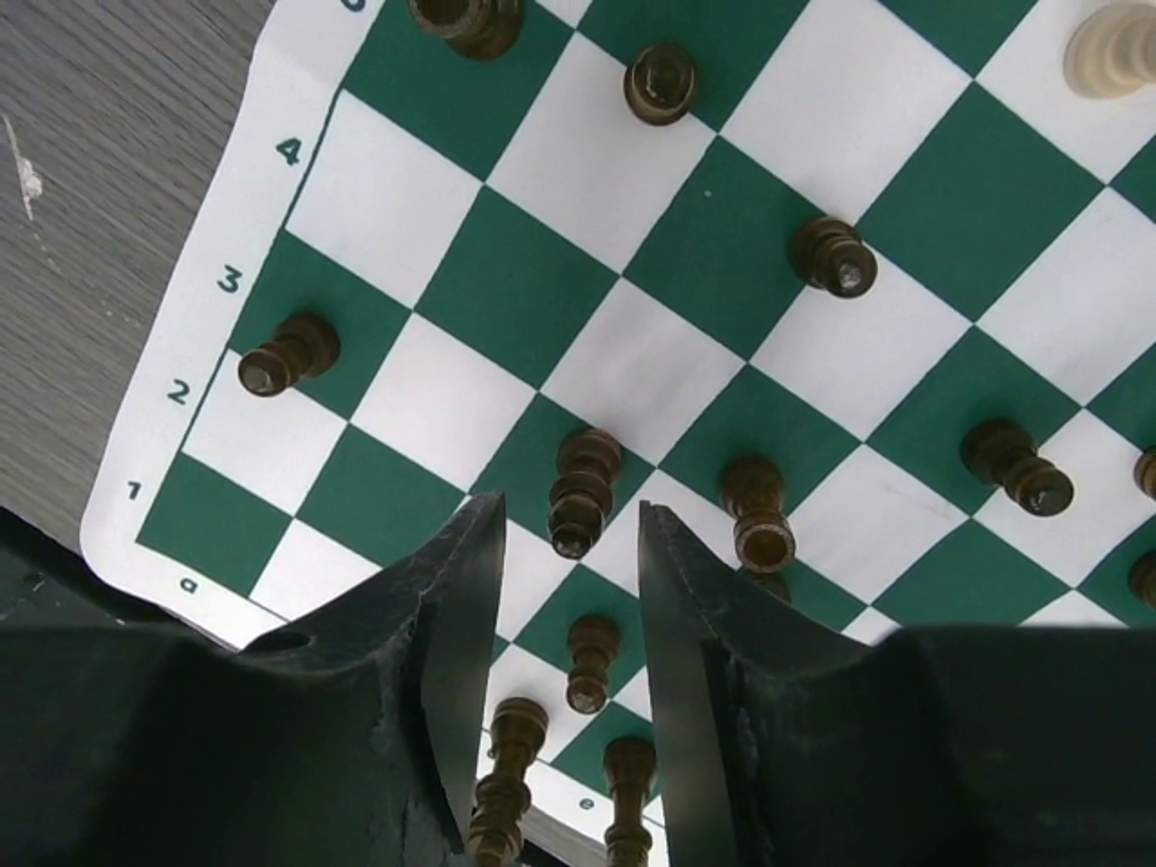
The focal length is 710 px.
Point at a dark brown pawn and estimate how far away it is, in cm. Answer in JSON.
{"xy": [997, 450], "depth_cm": 16.6}
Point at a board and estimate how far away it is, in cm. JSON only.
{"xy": [535, 266], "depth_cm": 16.7}
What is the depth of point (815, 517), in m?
0.19
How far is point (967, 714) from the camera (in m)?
0.03
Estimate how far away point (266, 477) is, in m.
0.20
